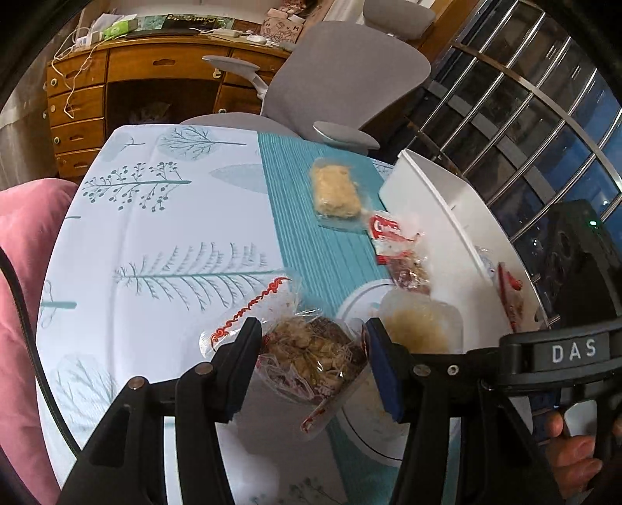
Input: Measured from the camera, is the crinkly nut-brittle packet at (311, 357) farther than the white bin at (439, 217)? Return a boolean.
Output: False
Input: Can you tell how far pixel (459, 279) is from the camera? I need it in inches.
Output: 9.2 inches
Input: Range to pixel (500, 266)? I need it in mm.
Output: 194 millimetres
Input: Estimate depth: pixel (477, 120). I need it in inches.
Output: 19.0 inches
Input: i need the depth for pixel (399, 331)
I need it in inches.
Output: 5.0 inches
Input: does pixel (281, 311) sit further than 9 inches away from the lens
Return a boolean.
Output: False
